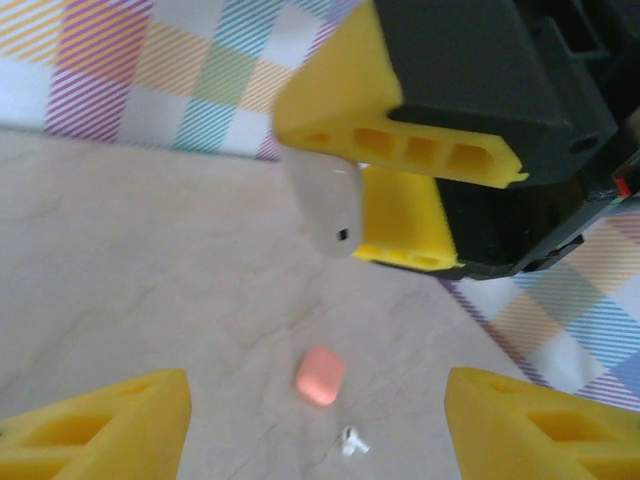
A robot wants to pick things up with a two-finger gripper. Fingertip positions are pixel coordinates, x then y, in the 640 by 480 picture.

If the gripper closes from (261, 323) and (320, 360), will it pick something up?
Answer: No

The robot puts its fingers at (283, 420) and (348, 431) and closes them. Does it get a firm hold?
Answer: No

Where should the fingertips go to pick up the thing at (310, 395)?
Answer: [[290, 360], [342, 395]]

